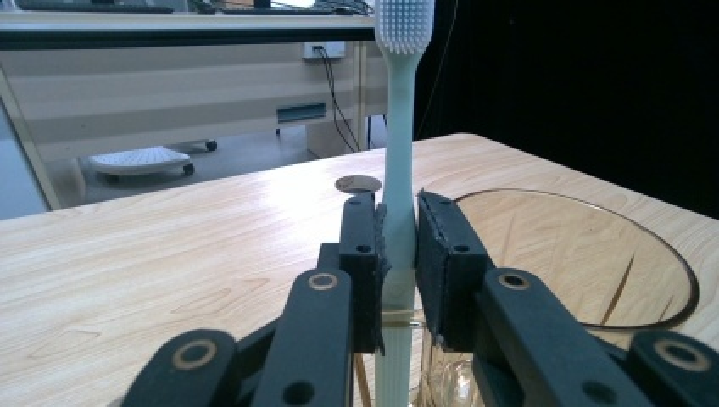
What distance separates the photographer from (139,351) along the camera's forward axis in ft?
0.66

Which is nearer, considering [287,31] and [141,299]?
[141,299]

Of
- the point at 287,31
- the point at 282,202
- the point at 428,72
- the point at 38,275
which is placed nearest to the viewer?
the point at 38,275

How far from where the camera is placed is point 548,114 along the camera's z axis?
126.4 cm

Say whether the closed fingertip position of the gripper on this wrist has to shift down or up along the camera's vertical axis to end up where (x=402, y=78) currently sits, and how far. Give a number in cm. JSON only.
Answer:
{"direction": "up", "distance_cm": 4.1}

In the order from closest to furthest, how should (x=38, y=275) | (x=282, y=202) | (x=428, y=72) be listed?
(x=38, y=275), (x=282, y=202), (x=428, y=72)

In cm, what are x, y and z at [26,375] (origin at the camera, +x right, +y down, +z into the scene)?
(-17.0, 8.7, 18.7)

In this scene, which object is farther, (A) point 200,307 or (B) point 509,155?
(B) point 509,155

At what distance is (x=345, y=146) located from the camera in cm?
180.3

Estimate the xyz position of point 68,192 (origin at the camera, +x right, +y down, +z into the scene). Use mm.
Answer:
(-1115, -43, 1398)

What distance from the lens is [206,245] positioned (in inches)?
11.52

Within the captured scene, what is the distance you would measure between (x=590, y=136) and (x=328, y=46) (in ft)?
3.32

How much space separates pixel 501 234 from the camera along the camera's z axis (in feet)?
0.53

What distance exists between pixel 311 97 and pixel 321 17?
1.096 feet

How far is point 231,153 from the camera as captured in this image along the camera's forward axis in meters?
2.14

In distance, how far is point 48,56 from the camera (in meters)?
1.08

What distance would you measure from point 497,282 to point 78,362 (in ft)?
0.74

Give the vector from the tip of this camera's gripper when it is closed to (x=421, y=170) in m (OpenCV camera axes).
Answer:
(0.064, -0.047, 0.324)

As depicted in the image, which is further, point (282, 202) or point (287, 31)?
point (287, 31)

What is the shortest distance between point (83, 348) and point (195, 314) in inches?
2.28

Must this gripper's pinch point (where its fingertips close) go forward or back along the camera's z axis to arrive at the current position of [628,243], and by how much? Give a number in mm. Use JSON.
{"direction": "forward", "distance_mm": 18}

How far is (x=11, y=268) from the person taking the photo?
26.2 centimetres

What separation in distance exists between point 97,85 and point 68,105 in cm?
10.7

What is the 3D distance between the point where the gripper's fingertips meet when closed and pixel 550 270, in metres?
0.09

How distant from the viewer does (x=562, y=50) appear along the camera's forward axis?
3.854 feet

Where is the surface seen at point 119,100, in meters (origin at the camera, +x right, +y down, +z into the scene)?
(-0.798, -0.342, 1.214)

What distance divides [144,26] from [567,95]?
1267 mm
